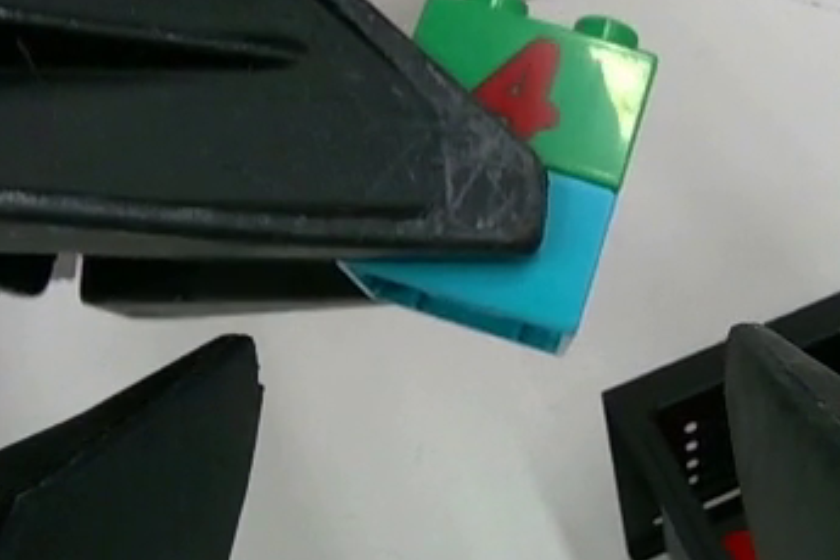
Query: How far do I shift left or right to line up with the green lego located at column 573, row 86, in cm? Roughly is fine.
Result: About 1 centimeter right.
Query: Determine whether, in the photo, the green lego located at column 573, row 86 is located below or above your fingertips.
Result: The green lego located at column 573, row 86 appears above the fingertips in the photo.
